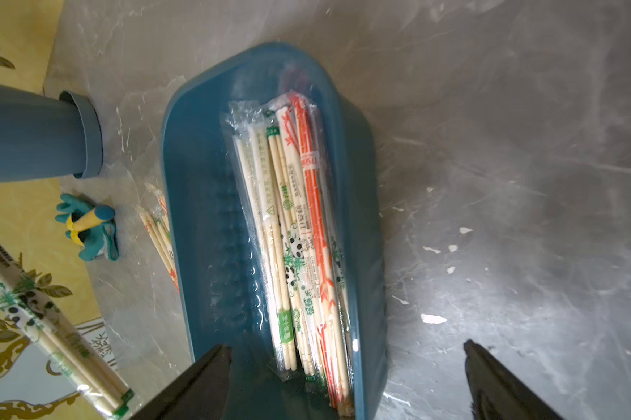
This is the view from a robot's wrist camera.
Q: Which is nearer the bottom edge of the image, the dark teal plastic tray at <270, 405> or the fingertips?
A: The dark teal plastic tray at <270, 405>
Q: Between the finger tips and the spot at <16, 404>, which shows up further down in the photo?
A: The spot at <16, 404>
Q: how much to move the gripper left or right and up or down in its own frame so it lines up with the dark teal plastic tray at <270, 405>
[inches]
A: 2.2 inches left, then 5.2 inches down
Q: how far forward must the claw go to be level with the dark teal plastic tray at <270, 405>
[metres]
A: About 0.053 metres
